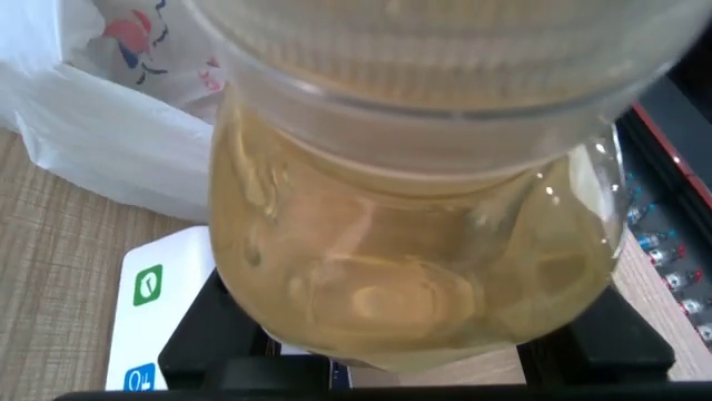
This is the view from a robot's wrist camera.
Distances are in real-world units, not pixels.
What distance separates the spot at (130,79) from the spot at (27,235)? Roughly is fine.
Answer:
0.13 m.
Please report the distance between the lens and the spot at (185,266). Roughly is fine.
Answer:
0.18 m.
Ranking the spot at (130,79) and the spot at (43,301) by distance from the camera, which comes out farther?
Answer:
The spot at (130,79).
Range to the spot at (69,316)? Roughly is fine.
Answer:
0.17 m.
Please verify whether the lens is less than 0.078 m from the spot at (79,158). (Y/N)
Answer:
N.
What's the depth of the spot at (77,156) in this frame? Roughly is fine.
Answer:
0.16 m.
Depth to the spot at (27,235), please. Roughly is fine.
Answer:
0.17 m.
